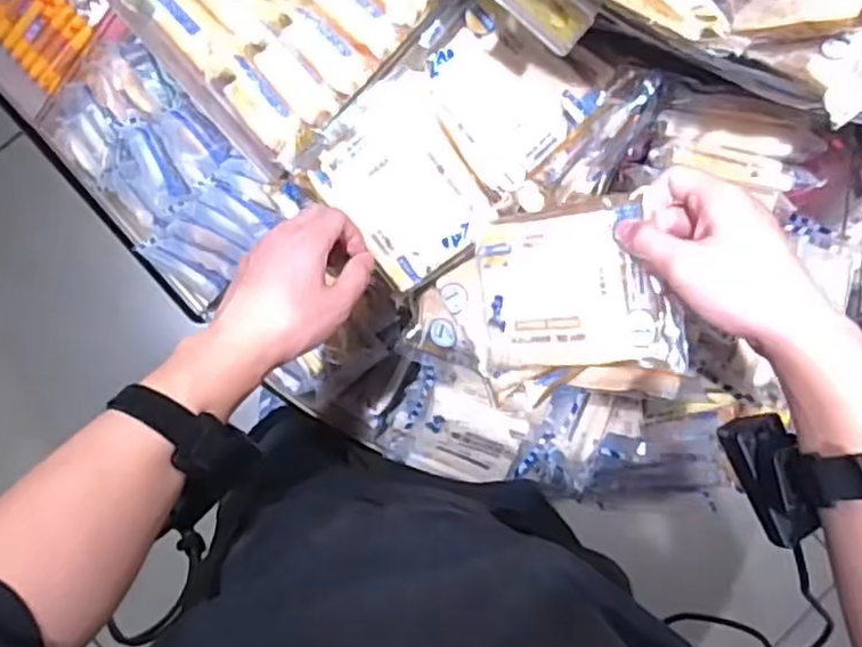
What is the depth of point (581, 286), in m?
0.470
